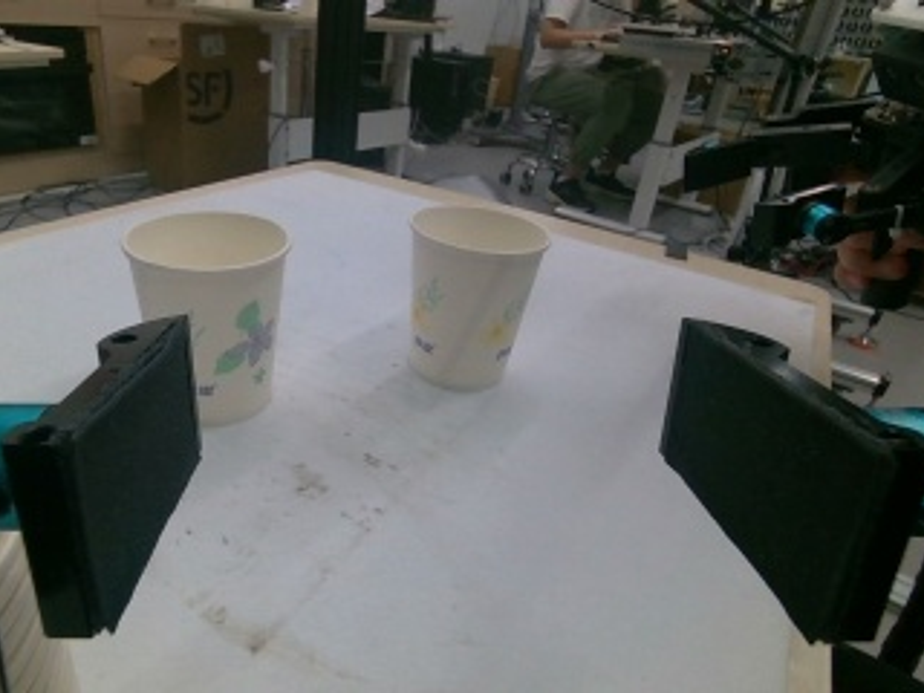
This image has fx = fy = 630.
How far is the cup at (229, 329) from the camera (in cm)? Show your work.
Real size ≈ 9.8 cm
Endpoints: (197, 213), (252, 414)
Size in pixels = √((252 - 197)² + (414 - 213)²) = 208 px
Distance from the camera = focal length × real size / size in pixels = 630 × 9.8 / 208 = 29.7 cm
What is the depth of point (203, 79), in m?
2.466
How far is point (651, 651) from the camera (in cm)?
20.5
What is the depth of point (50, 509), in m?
0.064
